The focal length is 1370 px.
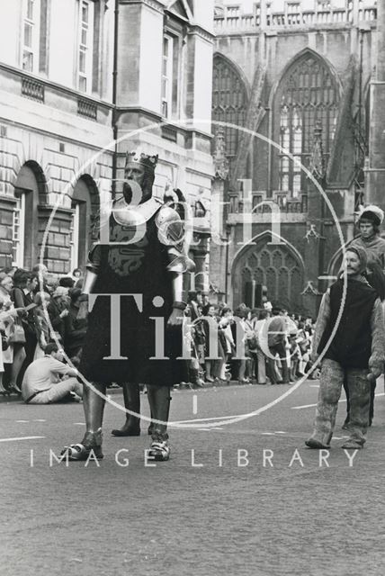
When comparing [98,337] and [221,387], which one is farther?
[221,387]

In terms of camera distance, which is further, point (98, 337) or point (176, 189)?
point (176, 189)

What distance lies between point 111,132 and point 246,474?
23431mm

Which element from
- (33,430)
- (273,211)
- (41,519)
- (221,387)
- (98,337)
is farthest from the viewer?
(273,211)

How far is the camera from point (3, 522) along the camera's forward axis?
275 inches

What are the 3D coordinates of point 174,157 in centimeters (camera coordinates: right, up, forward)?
(-47, 331, 3481)

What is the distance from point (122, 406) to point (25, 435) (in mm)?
5815

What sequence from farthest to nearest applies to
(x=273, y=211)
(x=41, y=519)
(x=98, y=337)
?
(x=273, y=211) → (x=98, y=337) → (x=41, y=519)

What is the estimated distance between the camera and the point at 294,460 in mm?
10516

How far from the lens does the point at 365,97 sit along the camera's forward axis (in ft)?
253

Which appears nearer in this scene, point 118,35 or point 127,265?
point 127,265

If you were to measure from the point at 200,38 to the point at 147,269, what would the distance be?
1088 inches

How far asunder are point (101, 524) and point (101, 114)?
25367 mm

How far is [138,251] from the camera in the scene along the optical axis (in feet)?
33.4

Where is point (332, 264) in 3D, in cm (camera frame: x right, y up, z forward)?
(740, 126, 7225)

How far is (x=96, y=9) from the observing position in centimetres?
3192

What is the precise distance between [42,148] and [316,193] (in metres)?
44.7

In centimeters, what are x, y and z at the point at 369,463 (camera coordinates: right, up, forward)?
(136, -135, 1048)

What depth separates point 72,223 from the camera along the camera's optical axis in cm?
3056

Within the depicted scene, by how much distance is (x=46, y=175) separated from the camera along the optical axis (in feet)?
94.0

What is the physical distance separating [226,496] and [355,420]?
3.70 m

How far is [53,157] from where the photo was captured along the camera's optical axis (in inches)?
1145

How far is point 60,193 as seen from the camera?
29.4m
